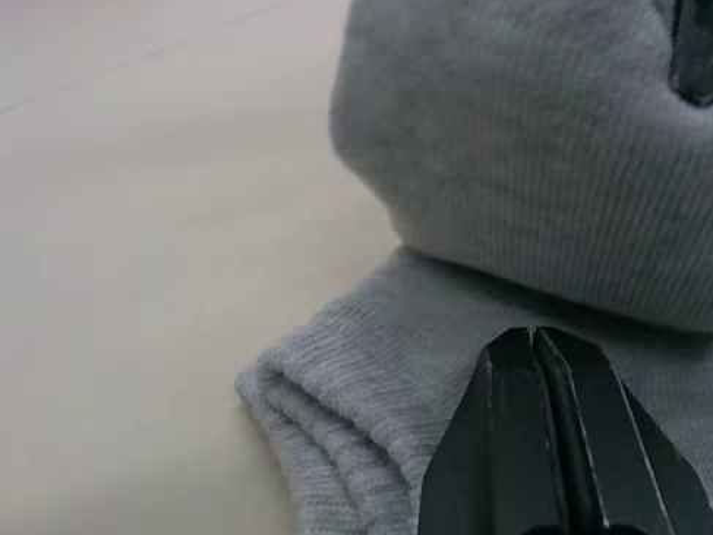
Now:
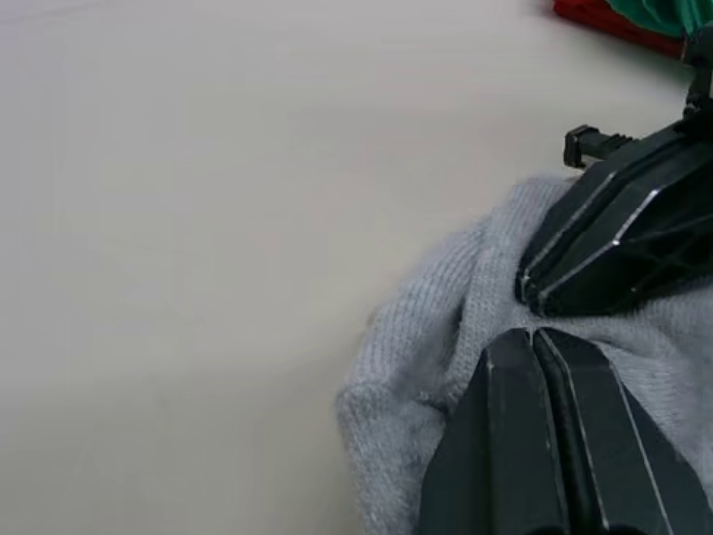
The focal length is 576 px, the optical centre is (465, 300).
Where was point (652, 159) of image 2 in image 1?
moved
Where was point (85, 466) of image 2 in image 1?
out of view
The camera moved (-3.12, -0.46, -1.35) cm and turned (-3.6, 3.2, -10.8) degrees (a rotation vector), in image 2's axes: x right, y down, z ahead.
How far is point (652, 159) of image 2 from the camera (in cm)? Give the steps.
Match in image 1: it moved, so can't triangulate
Depth by eye ≈ 12.7 cm
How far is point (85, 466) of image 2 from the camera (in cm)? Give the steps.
Match in image 1: out of view, so can't triangulate
Depth by eye ≈ 9.8 cm
